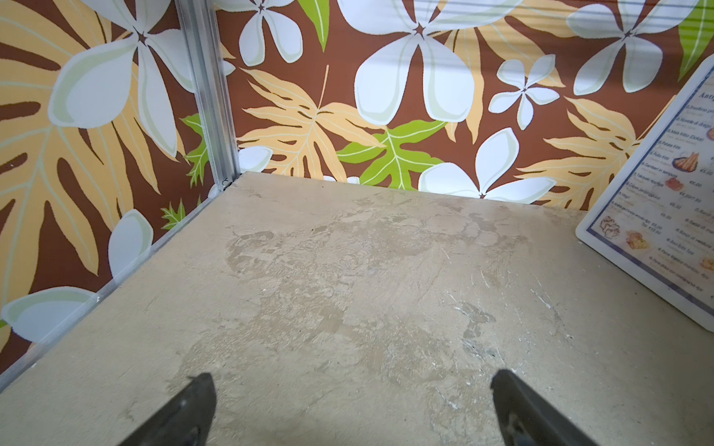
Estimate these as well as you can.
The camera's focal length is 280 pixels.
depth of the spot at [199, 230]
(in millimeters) 357 mm
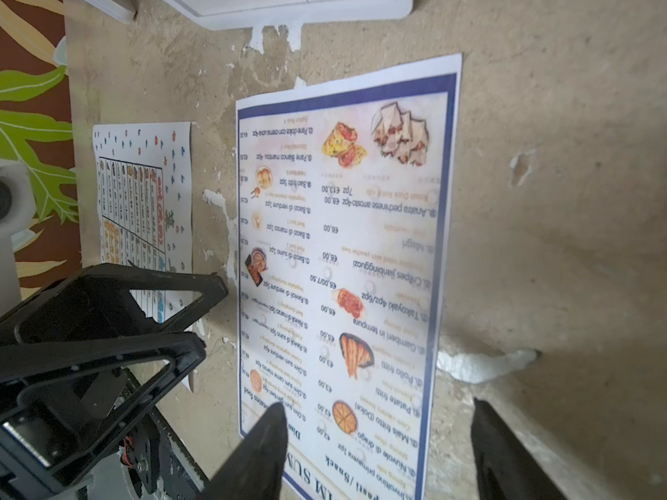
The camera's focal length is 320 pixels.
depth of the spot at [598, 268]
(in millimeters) 78 mm
